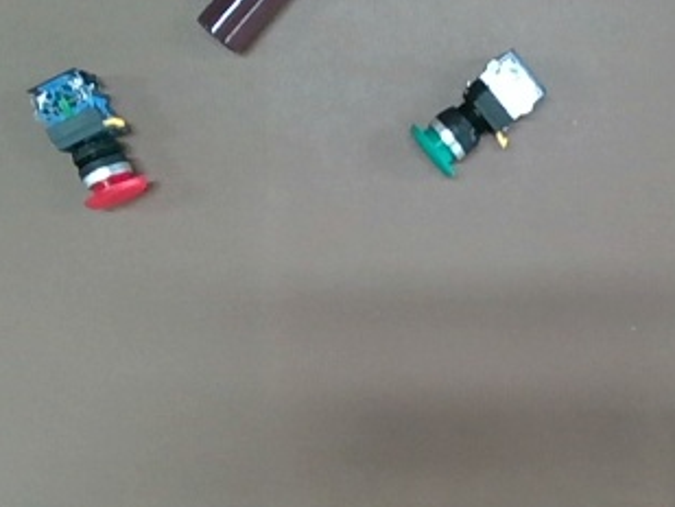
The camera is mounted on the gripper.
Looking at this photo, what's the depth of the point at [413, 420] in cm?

54.6 cm

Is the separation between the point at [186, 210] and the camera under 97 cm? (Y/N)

Y

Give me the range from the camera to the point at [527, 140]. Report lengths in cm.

51.3 cm

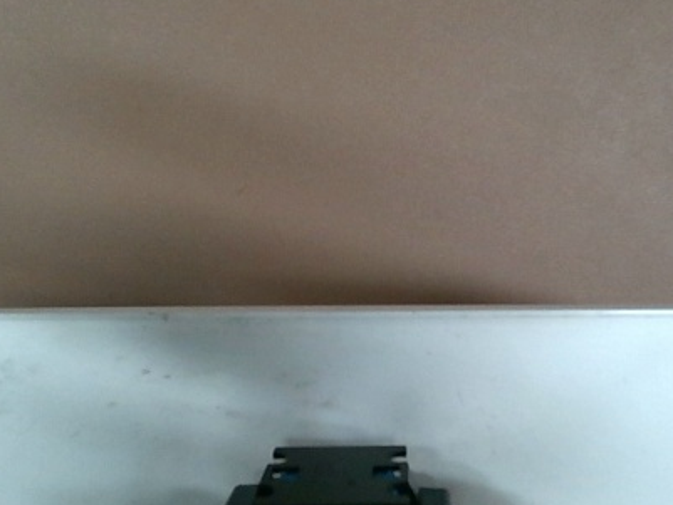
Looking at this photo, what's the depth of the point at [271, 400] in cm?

16.8 cm

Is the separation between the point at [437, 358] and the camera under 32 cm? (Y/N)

Y

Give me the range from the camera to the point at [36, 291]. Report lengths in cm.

33.7 cm

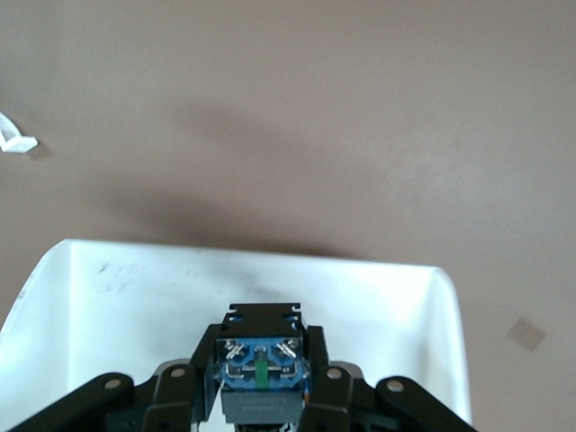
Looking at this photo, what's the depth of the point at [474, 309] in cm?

34.5 cm

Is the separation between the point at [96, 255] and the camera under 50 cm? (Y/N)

Y

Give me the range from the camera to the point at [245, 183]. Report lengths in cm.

37.2 cm

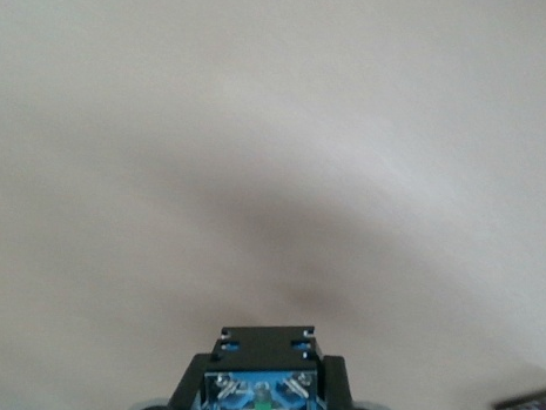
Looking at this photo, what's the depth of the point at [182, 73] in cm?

28.6 cm

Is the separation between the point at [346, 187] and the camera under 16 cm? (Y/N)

N

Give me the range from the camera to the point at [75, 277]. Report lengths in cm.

30.5 cm

